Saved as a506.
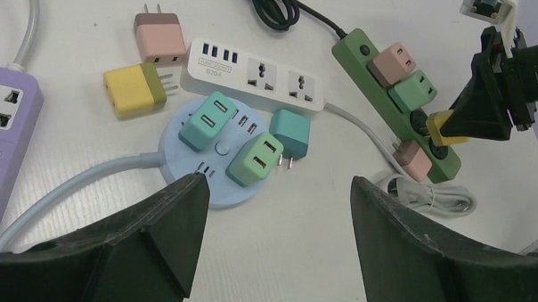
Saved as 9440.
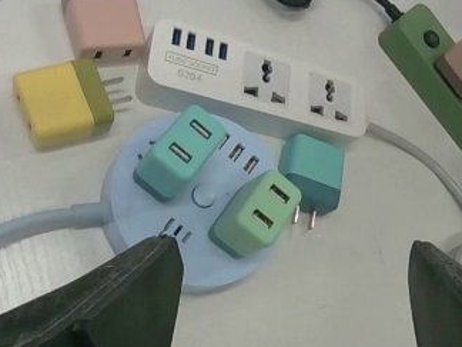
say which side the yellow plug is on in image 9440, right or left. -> Left
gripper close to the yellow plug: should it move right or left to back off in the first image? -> Right
